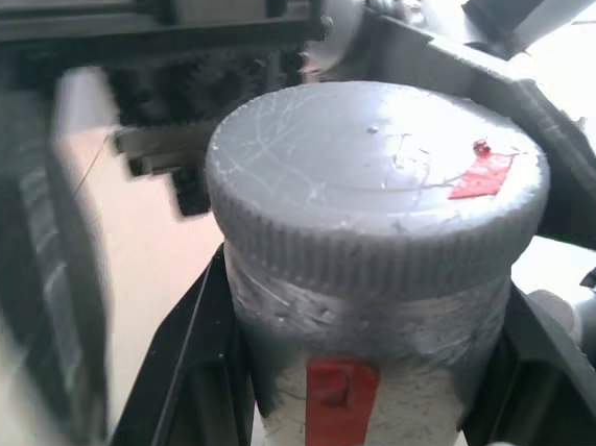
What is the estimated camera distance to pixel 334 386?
0.06 metres

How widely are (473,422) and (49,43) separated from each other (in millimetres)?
103

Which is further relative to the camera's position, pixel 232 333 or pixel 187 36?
pixel 187 36

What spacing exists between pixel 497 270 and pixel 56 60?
85 millimetres

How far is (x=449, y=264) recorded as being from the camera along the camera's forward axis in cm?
4.9

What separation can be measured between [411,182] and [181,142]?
0.07 m

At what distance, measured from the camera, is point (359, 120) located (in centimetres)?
6.4

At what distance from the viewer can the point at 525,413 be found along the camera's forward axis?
0.06 meters

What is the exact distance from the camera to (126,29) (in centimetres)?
8.4

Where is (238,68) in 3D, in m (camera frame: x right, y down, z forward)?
(-0.013, -0.035, 0.091)

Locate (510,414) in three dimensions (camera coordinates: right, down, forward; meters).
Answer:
(0.033, 0.030, 0.063)

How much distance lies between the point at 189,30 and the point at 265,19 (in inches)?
0.68

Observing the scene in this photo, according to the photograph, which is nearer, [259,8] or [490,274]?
[490,274]

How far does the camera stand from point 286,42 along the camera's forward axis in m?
0.09

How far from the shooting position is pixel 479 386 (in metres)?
0.07

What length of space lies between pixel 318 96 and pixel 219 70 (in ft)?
0.10

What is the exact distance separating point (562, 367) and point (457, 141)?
0.04 m

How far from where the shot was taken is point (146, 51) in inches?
3.51

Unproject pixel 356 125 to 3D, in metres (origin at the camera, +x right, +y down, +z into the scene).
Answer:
(0.009, -0.015, 0.062)

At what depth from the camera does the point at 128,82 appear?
0.09 m

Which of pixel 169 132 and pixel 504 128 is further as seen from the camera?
pixel 169 132
